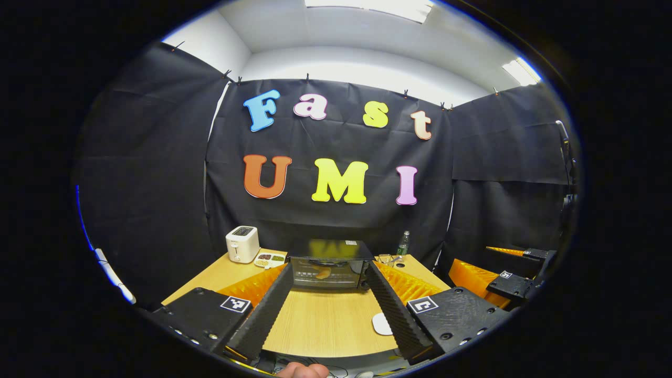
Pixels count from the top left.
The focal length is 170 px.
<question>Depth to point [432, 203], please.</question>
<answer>roughly 1003 millimetres</answer>
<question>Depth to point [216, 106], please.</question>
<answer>roughly 736 millimetres</answer>
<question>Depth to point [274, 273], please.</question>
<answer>roughly 118 millimetres</answer>
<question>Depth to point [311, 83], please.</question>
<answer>roughly 914 millimetres</answer>
